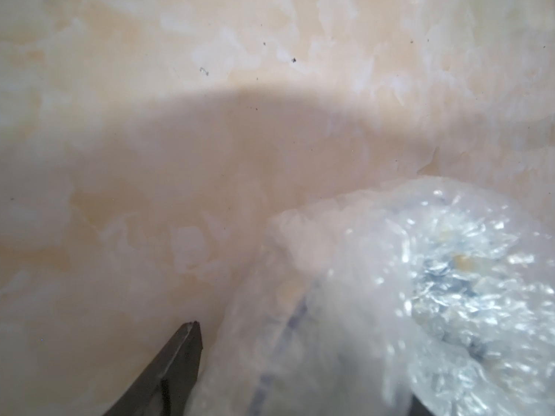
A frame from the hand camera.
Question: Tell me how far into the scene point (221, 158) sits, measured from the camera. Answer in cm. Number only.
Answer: 9.7

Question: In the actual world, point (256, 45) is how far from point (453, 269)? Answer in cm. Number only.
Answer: 12.0

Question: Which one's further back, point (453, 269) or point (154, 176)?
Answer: point (453, 269)

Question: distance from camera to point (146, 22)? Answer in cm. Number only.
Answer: 8.0

